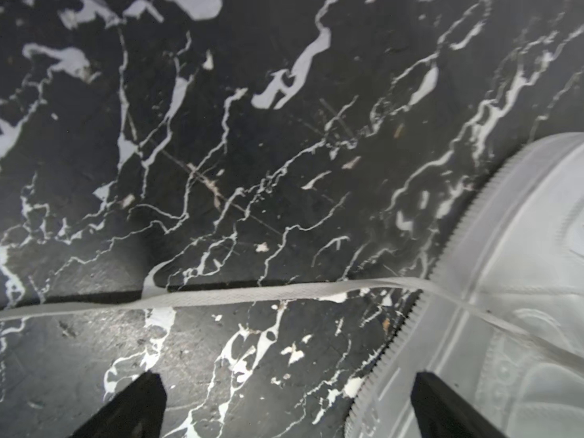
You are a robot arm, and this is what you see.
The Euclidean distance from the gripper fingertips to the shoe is 8 inches.
